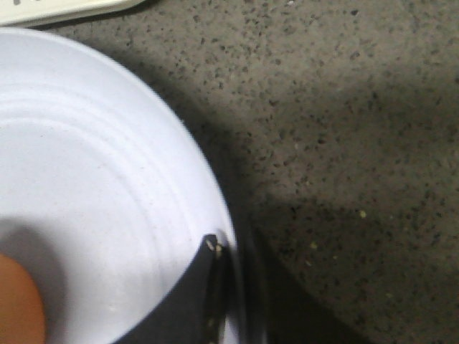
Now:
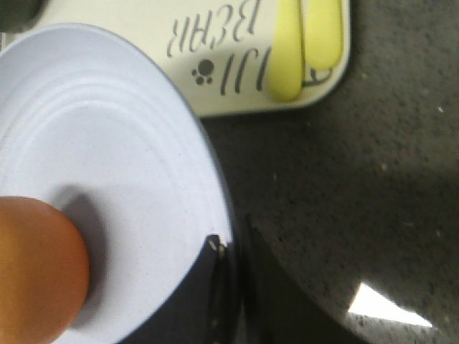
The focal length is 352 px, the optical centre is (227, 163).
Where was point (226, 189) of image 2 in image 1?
moved
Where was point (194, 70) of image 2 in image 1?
out of view
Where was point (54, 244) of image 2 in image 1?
out of view
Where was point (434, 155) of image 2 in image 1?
[287, 56]
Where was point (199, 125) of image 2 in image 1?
moved
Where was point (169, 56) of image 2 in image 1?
out of view
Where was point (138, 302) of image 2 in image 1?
out of view
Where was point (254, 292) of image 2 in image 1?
on the gripper
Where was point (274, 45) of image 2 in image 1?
out of view
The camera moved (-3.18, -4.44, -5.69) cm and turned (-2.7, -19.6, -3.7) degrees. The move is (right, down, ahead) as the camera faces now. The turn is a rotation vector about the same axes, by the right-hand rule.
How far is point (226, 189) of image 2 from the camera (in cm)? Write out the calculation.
Same point in image 1: it moved, so can't triangulate
Depth by eye ≈ 10.5 cm
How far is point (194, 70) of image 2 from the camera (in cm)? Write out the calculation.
Same point in image 1: out of view, so can't triangulate
Depth by eye ≈ 27.3 cm
